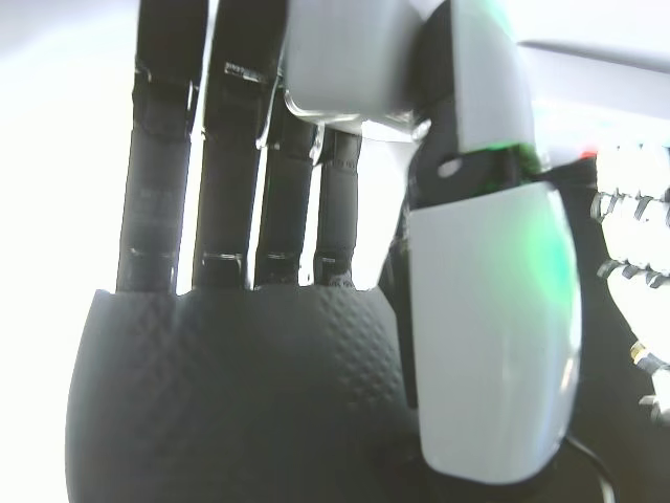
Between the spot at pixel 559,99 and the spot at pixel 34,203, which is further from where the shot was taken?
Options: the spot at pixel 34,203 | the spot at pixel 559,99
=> the spot at pixel 34,203
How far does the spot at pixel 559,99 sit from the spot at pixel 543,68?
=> 0.021 metres.
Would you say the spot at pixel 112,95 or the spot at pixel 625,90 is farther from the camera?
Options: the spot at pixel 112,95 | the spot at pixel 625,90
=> the spot at pixel 112,95
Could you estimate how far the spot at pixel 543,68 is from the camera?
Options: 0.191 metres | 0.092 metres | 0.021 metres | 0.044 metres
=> 0.191 metres
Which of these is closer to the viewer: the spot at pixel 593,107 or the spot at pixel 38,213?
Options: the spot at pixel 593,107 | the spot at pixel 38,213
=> the spot at pixel 593,107
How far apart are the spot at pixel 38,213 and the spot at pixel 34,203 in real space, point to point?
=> 0.009 metres.
